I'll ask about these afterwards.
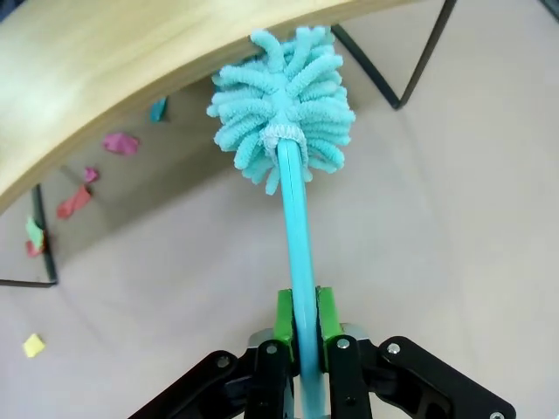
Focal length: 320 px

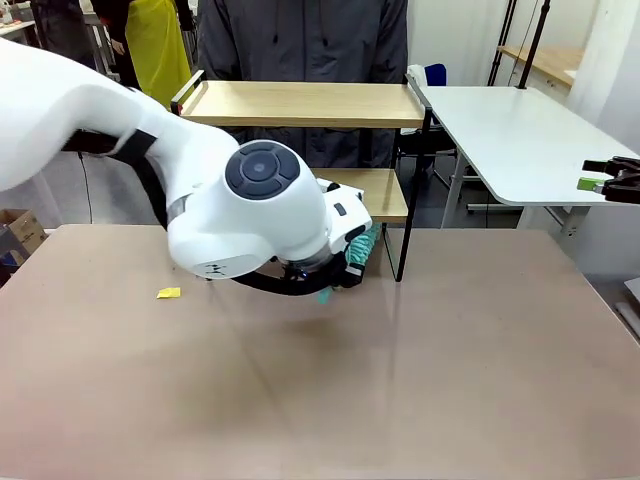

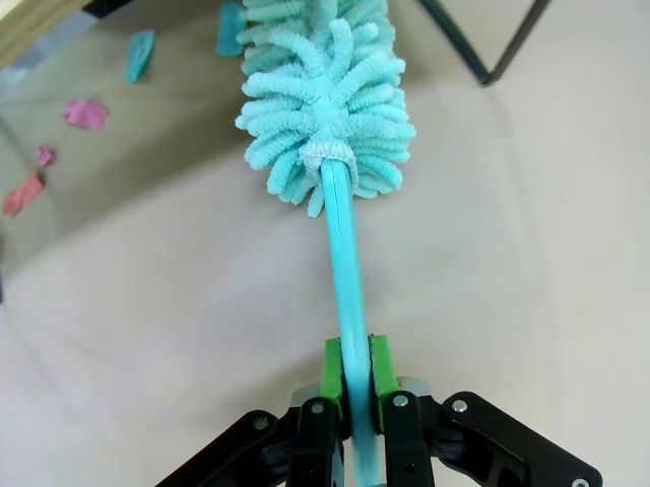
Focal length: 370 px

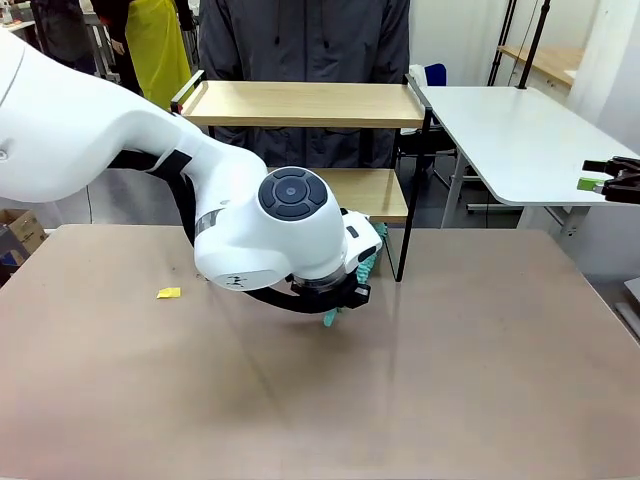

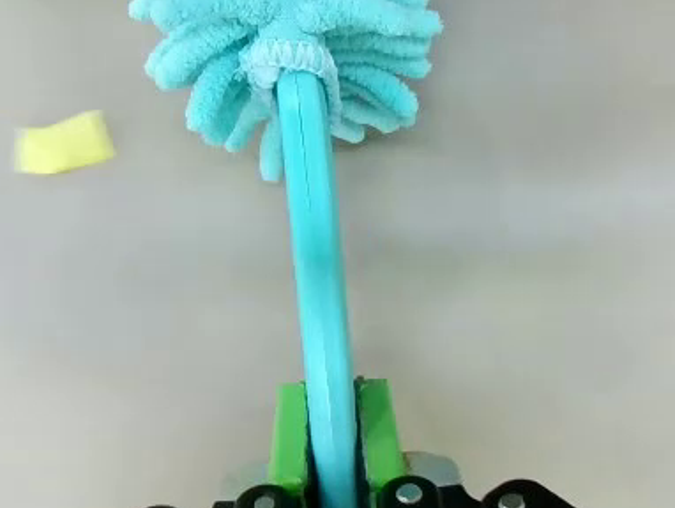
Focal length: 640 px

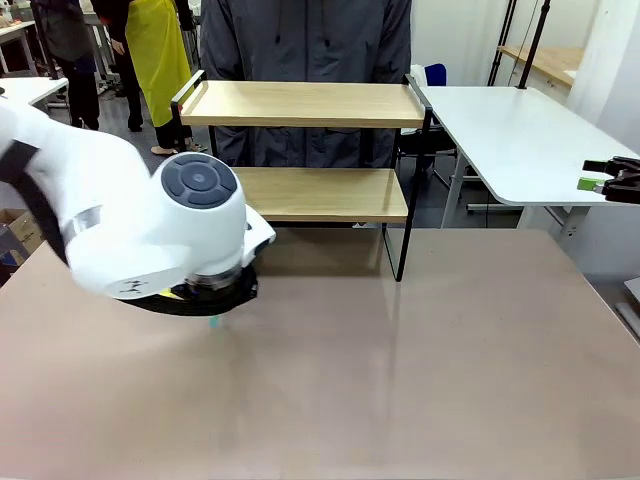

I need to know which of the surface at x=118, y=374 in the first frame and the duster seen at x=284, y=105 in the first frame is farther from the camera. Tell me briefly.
My answer is the surface at x=118, y=374 in the first frame.
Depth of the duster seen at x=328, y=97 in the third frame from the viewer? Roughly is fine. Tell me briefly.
13 cm, roughly.
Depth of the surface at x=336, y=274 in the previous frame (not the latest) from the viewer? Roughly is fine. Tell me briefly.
About 13 cm.
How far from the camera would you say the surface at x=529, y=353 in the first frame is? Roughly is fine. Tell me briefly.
It's 23 cm away.
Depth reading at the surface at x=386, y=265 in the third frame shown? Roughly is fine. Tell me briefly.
About 20 cm.
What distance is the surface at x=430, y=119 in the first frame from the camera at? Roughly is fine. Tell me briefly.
The depth is 28 cm.
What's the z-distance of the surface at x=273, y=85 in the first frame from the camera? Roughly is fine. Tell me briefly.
It's roughly 13 cm from the lens.
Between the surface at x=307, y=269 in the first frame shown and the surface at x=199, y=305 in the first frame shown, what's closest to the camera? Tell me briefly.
The surface at x=307, y=269 in the first frame shown is nearer.
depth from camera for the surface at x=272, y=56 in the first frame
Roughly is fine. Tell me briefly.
About 13 cm from the camera.
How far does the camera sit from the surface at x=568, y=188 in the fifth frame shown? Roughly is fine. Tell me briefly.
Its depth is about 21 cm.
